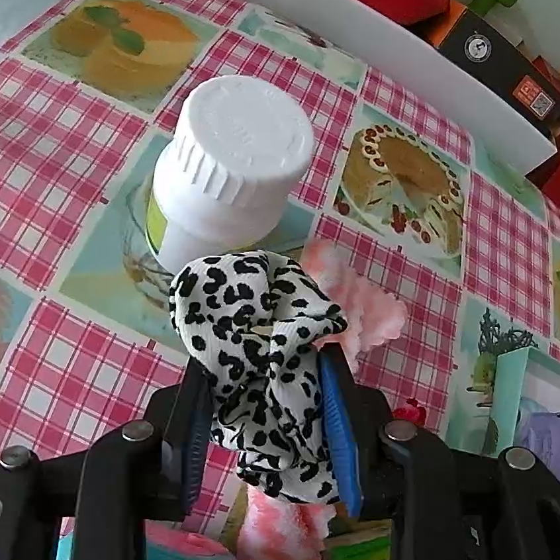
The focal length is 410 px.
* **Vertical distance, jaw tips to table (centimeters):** 7.0
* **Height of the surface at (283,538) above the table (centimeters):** 3.0
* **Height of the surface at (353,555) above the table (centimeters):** 2.7
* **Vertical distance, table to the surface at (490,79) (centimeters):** 3.6
